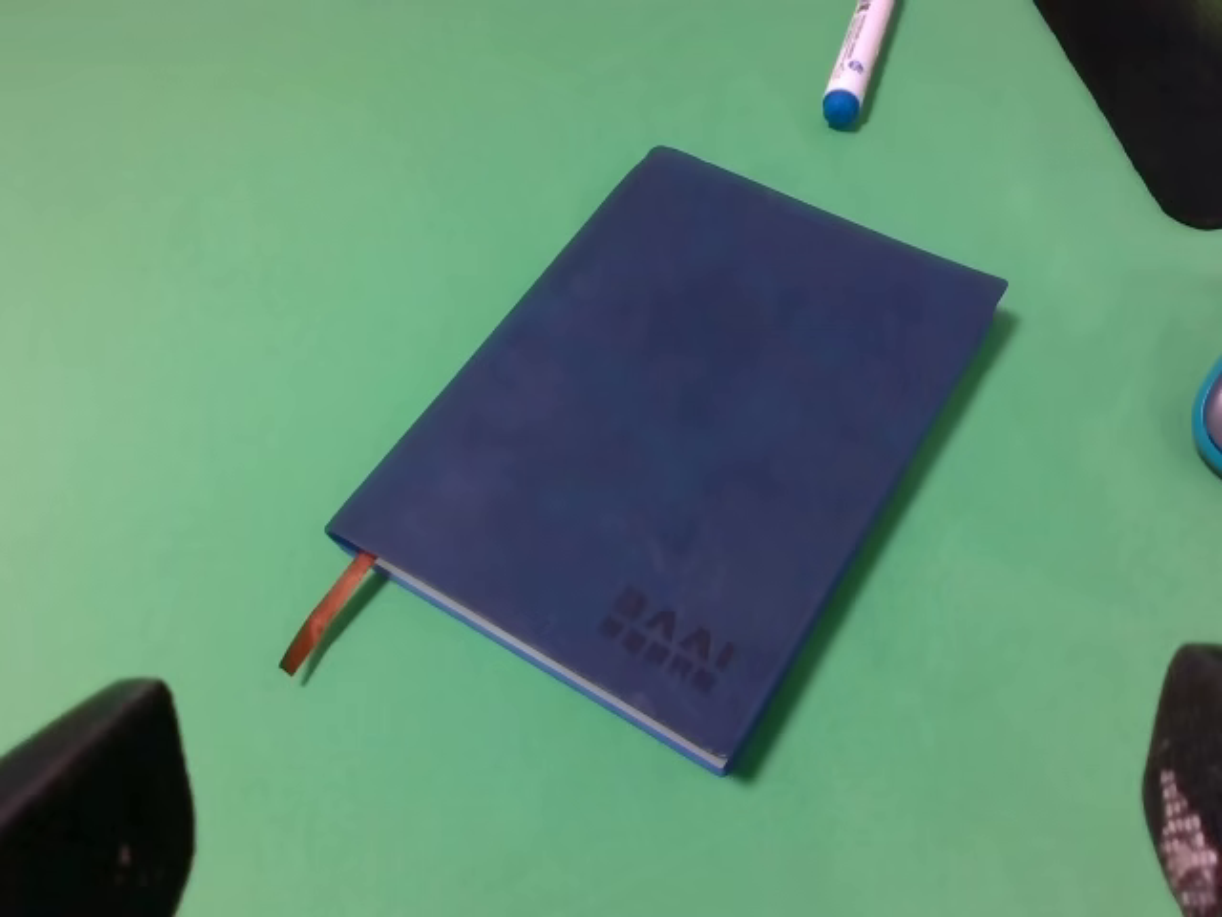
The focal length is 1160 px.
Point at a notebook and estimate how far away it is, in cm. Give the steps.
Location: (669, 461)
Opposite edges: (462, 369), (834, 587)
Size in pixels = sqrt((834 - 462)^2 + (587 - 369)^2) = 431 px
Actual size ≈ 15.3 cm
Distance from the camera = focal length * actual size / size in pixels = 1160 * 15.3 / 431 = 41.2 cm
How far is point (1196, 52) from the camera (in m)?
0.51
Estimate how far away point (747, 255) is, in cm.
44.5
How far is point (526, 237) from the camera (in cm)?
46.7
